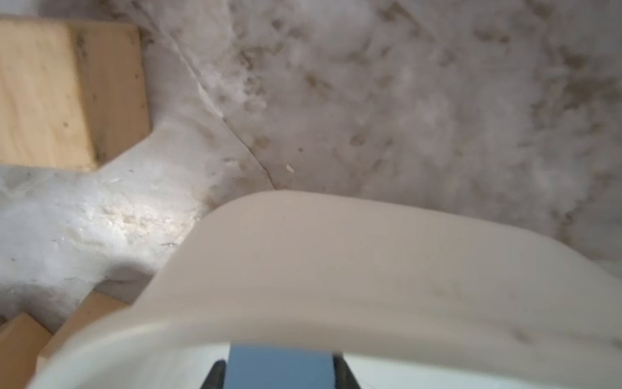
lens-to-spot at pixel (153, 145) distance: 0.095 meters.
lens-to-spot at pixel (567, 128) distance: 0.097 meters.
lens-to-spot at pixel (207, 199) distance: 0.103 meters.
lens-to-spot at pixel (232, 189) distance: 0.102 meters.
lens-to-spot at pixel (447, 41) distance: 0.086 meters.
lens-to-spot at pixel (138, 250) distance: 0.111 meters.
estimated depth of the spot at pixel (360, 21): 0.083 meters.
